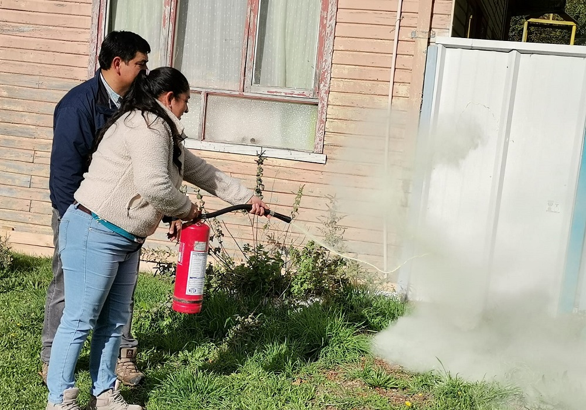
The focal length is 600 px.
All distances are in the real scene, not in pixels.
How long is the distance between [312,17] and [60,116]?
11.4ft

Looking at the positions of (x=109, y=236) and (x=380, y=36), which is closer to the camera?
(x=109, y=236)

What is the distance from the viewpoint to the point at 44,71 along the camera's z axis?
6.39 metres

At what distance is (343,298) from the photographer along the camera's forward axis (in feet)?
15.7

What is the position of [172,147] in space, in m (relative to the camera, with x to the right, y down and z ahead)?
(-0.61, -0.29, 3.01)

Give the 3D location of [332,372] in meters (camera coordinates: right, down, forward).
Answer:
(0.26, 1.12, 3.99)

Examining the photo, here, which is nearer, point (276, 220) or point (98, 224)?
point (98, 224)

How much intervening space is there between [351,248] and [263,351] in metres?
2.11

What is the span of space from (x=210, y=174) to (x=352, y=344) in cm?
163

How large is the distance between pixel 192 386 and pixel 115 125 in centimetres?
165

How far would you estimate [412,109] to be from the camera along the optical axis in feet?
18.9

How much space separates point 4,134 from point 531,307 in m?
5.69

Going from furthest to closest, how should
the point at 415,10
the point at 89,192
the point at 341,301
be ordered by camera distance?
the point at 415,10
the point at 341,301
the point at 89,192

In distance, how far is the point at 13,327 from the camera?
4.28 metres

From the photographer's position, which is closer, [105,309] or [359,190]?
[105,309]

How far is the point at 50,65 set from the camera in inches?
251

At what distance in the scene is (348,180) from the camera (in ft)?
19.8

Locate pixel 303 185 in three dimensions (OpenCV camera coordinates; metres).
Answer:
(0.10, -0.19, 6.02)

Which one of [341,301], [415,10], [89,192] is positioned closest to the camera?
[89,192]

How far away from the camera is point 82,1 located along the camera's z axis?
631 centimetres

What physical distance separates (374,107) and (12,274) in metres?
3.76

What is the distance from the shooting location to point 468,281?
17.7ft

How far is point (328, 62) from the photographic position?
19.6 ft
